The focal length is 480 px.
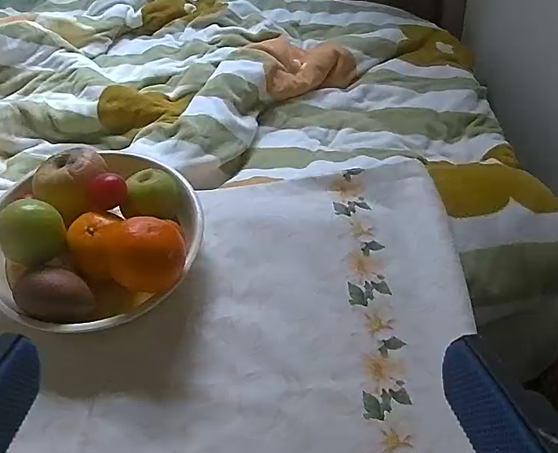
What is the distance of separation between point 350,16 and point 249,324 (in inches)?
40.92

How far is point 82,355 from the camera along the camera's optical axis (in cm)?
33.8

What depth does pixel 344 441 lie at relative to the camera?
311 mm

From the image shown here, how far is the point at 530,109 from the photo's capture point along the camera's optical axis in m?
0.99

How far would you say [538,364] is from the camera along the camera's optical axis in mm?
676

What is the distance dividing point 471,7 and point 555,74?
18.62 inches

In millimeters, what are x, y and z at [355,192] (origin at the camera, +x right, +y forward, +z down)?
(78, 481, -34)

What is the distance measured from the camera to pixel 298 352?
358 millimetres

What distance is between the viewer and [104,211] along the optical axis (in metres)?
0.38

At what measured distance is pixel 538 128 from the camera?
973 millimetres

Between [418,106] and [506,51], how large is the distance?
41.7 centimetres

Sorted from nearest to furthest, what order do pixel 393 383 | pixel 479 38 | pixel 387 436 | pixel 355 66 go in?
pixel 387 436, pixel 393 383, pixel 355 66, pixel 479 38

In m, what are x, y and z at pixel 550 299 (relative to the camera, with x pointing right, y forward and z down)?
(0.385, 0.599, 0.106)

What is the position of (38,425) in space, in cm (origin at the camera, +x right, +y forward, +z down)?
(-17.0, 29.5, 14.6)

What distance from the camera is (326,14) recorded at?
1181 millimetres

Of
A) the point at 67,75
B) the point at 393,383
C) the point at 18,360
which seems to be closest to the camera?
the point at 18,360

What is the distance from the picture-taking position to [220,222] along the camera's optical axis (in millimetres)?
439

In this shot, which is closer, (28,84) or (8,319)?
(8,319)

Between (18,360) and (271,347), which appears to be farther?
(271,347)

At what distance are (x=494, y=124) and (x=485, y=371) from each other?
88.8cm

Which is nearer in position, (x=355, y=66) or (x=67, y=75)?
(x=67, y=75)

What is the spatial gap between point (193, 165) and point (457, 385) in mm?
609

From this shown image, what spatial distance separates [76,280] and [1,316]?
0.09m
